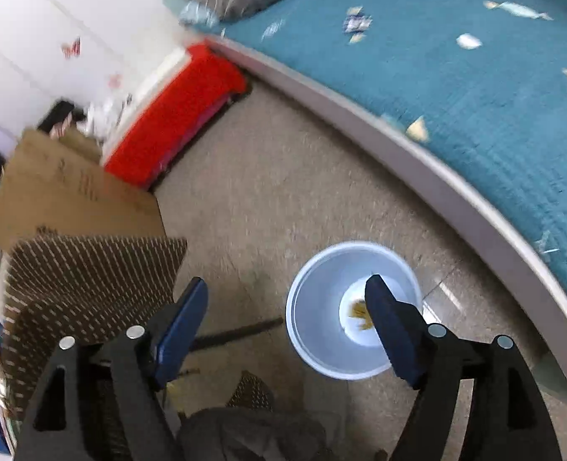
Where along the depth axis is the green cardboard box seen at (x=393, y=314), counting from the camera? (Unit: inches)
This photo doesn't show any green cardboard box.
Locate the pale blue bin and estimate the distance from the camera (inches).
(x=314, y=310), 22.7 inches
